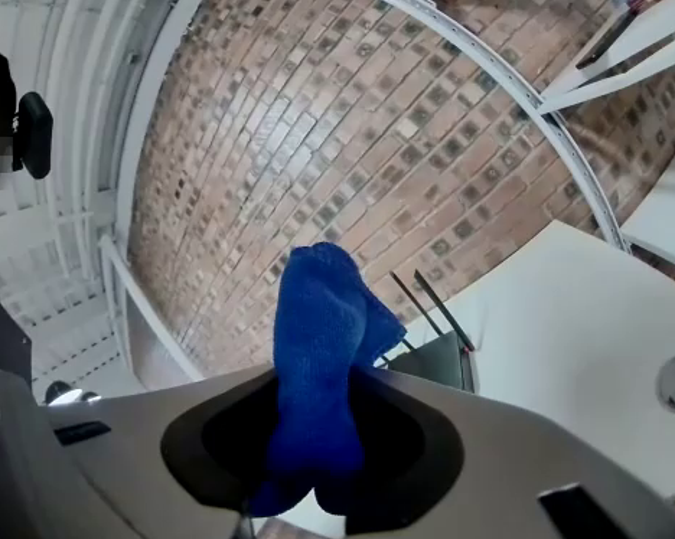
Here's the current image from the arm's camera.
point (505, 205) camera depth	50 centimetres
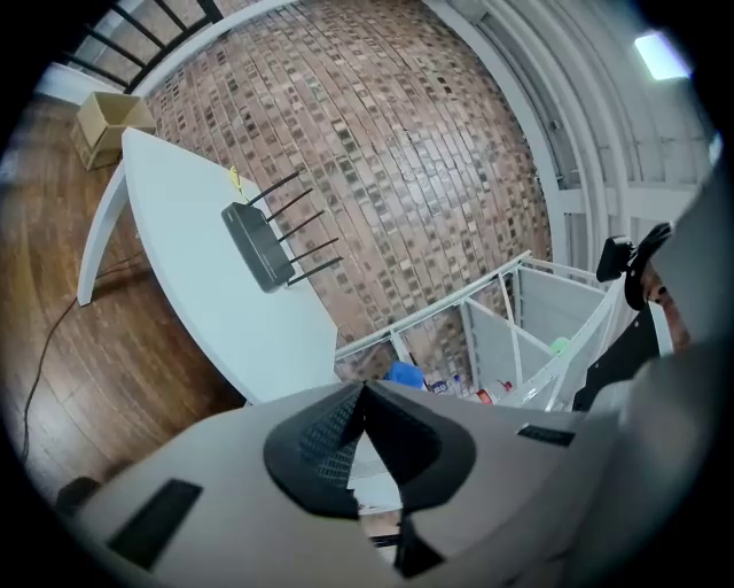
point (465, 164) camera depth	72 centimetres
